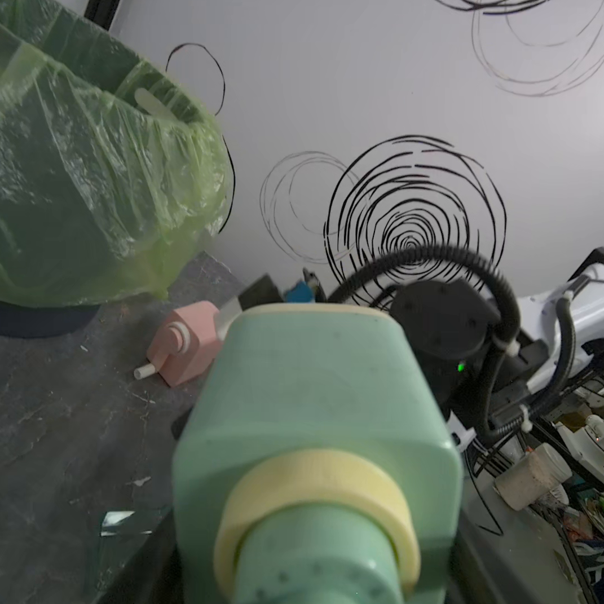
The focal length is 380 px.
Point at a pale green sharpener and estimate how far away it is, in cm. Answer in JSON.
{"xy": [316, 378], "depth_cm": 8.3}
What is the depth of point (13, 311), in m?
0.347
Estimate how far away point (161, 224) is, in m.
0.295
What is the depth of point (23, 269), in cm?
26.3
